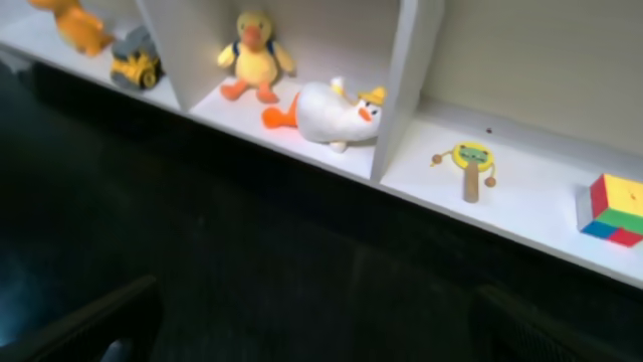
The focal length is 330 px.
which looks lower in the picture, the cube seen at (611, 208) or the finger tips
the finger tips
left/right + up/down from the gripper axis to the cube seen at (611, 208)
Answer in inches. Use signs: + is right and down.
[11.6, 4.2]
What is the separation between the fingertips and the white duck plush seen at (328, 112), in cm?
33.3
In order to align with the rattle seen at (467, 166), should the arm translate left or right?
right
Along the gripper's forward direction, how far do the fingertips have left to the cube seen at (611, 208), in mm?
216
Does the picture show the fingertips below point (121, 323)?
no
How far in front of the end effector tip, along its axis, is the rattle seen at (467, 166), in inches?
12.4
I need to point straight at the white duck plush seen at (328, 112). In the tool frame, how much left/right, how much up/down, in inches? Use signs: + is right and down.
[0.1, 1.6]
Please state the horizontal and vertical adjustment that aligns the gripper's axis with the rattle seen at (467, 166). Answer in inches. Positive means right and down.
[7.3, 4.2]
